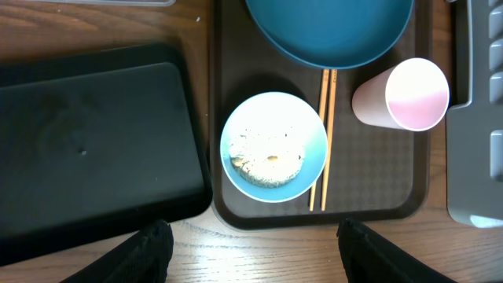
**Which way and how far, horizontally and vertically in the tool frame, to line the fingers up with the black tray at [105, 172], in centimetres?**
17.1 cm left and 8.9 cm down

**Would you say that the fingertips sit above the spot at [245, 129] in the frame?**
no

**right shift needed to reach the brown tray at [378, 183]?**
yes

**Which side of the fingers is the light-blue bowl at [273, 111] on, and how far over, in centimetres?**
2.3 cm right

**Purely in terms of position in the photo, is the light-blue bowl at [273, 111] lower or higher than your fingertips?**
higher

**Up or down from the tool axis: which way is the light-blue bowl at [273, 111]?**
down

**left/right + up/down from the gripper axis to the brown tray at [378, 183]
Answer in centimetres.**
17.5 cm right and 13.6 cm down

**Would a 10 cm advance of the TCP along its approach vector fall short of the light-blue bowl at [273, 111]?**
yes

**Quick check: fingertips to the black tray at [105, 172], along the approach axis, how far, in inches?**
about 7.0 in

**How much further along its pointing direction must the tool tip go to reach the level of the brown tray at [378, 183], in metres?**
about 0.223 m

